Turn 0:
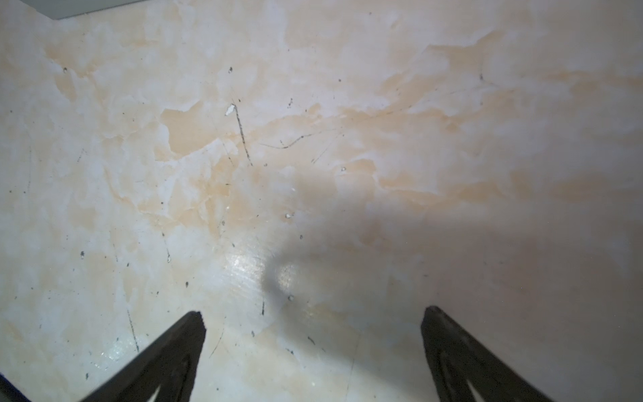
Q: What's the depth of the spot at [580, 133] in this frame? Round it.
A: approximately 4 inches
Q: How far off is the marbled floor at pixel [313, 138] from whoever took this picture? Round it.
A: approximately 4 inches
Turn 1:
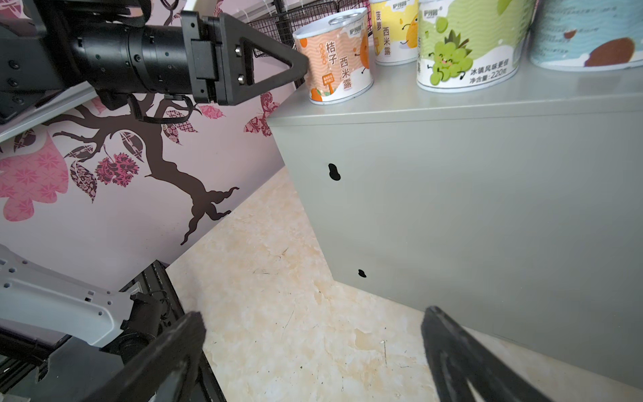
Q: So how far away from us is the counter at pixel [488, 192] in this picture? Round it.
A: approximately 8 inches
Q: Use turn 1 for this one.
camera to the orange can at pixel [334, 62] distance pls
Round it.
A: approximately 8 inches
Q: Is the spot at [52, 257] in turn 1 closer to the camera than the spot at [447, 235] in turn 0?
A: no
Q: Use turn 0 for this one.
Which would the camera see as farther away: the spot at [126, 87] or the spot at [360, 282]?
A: the spot at [126, 87]
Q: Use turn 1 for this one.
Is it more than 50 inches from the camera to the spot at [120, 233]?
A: no
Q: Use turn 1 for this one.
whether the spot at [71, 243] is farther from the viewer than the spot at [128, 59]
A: yes
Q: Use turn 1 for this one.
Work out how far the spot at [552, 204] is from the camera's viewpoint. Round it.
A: approximately 7 inches
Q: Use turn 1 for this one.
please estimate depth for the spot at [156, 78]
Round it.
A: approximately 8 inches
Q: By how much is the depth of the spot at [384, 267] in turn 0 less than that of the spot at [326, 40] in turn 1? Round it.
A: 3 inches
